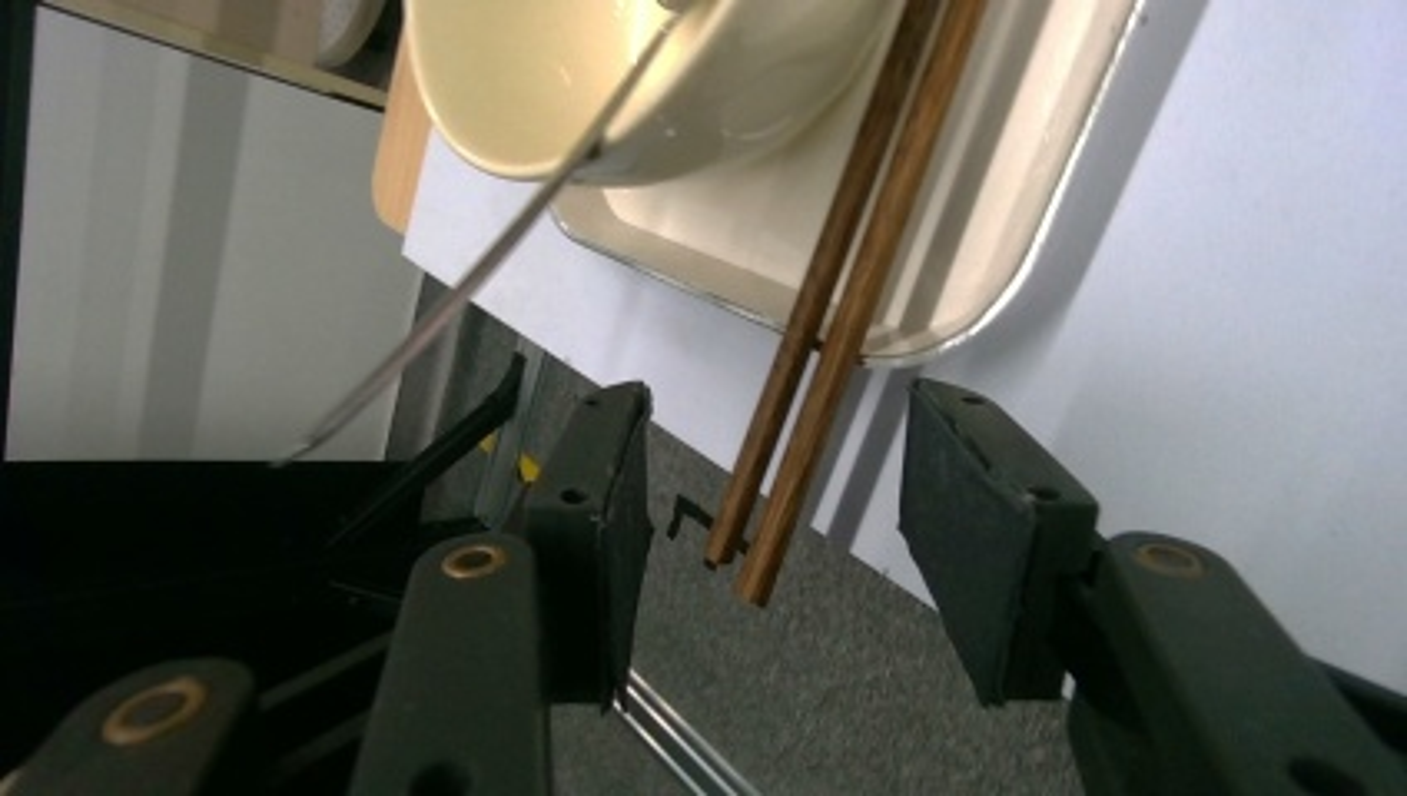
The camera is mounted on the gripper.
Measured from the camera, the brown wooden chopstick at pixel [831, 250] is 5.6 inches away.
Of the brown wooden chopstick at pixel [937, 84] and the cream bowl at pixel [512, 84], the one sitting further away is the cream bowl.
